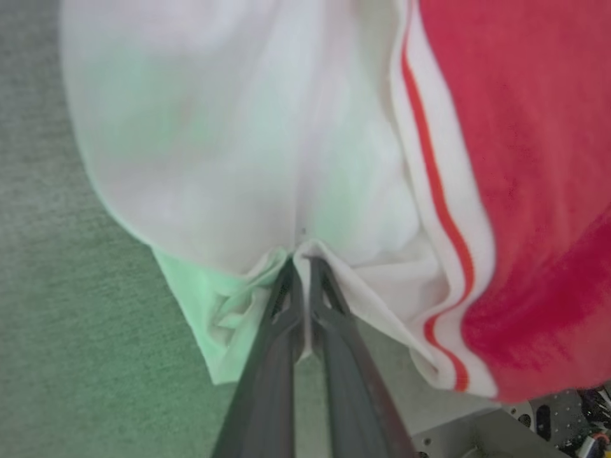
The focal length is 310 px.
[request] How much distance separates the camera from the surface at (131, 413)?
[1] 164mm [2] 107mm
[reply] [2]
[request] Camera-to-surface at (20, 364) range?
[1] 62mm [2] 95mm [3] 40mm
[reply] [2]
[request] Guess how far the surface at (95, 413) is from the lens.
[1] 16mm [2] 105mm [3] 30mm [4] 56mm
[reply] [2]
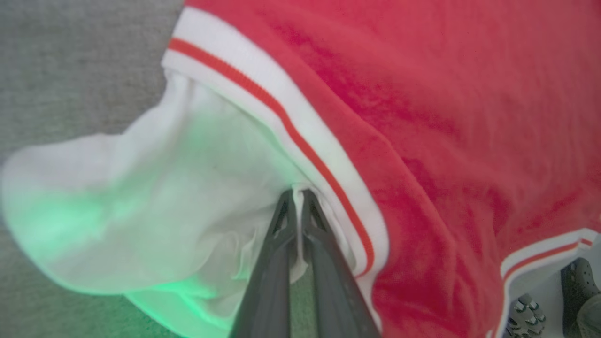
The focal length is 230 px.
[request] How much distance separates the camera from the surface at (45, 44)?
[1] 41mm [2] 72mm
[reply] [2]
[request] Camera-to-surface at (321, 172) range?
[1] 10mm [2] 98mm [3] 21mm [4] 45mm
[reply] [2]
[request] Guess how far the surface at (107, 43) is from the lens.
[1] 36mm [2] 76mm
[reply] [2]
